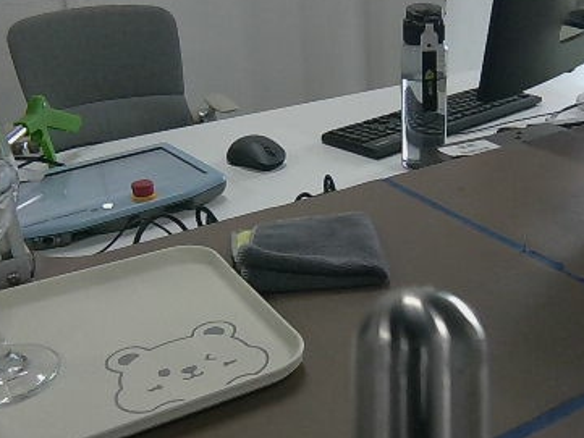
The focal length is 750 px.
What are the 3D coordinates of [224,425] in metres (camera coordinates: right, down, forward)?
(-0.042, 0.128, 0.465)

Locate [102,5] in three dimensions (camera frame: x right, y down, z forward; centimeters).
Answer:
(-43.4, -49.2, 182.5)

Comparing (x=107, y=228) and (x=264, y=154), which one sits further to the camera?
(x=264, y=154)

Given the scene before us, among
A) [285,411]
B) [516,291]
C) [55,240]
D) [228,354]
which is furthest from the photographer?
[55,240]

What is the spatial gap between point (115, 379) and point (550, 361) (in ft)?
0.972

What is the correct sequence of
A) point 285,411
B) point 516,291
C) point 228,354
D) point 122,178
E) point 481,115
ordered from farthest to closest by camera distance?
point 481,115
point 122,178
point 516,291
point 228,354
point 285,411

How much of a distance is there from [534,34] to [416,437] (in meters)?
0.978

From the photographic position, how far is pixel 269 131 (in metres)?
1.337

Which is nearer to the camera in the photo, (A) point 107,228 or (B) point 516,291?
(B) point 516,291

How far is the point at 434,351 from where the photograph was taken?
0.104m

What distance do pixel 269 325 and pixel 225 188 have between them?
54.6cm

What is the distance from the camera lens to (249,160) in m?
1.167

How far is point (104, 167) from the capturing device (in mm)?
1141

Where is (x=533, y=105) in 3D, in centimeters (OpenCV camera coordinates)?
(38.3, -18.1, 117.9)

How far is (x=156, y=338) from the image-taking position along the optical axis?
1.848 feet

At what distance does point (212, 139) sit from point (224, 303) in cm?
74.4

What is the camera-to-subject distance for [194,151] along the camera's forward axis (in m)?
1.255

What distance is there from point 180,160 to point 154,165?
4.0cm

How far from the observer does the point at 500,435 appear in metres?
0.430

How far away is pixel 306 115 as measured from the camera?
141.8 cm

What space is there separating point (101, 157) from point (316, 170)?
1.065 ft

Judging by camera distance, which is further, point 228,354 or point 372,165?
point 372,165

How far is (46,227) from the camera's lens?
934 mm
